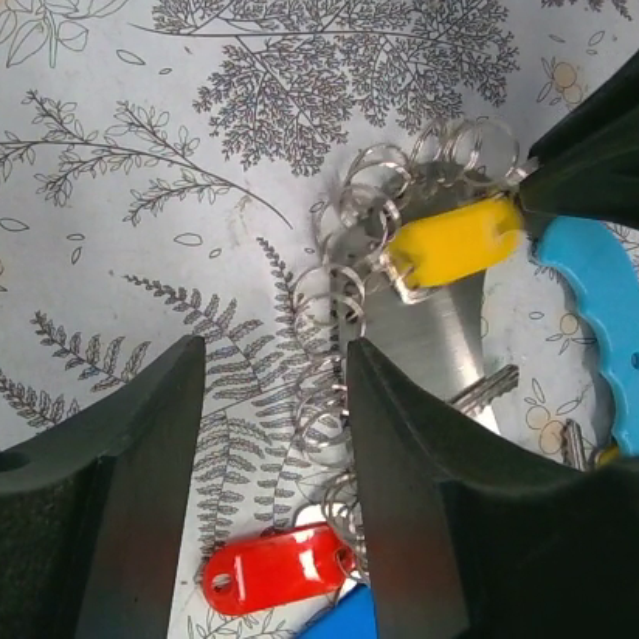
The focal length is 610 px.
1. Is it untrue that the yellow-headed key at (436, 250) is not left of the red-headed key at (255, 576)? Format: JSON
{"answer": "no"}
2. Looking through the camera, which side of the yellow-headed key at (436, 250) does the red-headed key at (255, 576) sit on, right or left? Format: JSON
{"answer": "left"}
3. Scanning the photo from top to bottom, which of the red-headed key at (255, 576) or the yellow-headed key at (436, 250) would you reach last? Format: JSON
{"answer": "the red-headed key"}
